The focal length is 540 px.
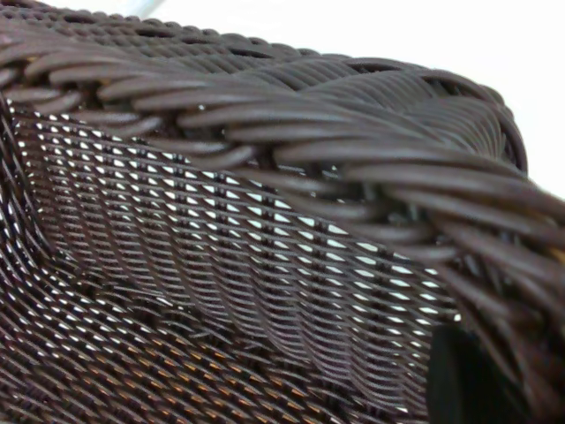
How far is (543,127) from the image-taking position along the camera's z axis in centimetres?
32.3

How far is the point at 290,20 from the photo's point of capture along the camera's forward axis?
45.2 cm

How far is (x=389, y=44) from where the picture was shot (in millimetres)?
391

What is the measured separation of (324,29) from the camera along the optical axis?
16.88 inches

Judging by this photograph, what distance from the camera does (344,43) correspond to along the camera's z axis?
1.364ft

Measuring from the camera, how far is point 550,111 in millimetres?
321

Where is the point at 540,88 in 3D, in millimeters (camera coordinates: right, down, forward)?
(157, -77, 325)

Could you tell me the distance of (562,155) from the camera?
31.5cm

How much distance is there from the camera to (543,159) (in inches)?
12.65

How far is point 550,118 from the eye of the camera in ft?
1.05
